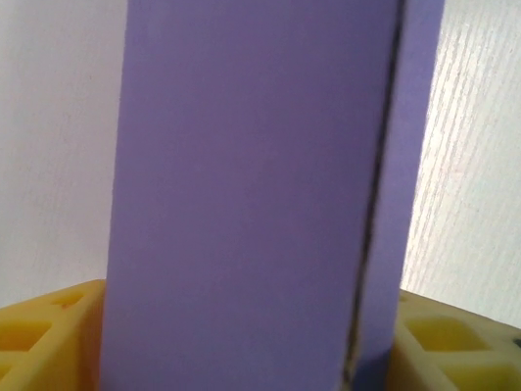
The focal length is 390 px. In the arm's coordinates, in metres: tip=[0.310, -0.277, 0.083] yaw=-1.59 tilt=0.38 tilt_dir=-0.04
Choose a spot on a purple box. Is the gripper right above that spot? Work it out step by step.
Purple box: at (275, 87)
Going straight down, the gripper lands at: (230, 298)
Gap right in the picture ≈ 0.007 m
Gap up in the picture ≈ 0.048 m
Picture right, in the arm's axes = (cos(yaw), sin(yaw)) = (cos(-1.59), sin(-1.59)) = (-0.019, -1.000)
Picture up, in the arm's axes = (-sin(yaw), cos(yaw)) = (1.000, -0.019)
Move = gap right * picture right + gap up * picture up = 0.007 * (-0.019, -1.000) + 0.048 * (1.000, -0.019) = (0.048, -0.008) m
Goal = tip + move = (0.310, -0.277) + (0.048, -0.008) = (0.358, -0.285) m
Length of the move = sqrt(0.048^2 + (-0.008)^2) = 0.049 m
Lined up (within 0.02 m)? 0.049 >= 0.02, so no
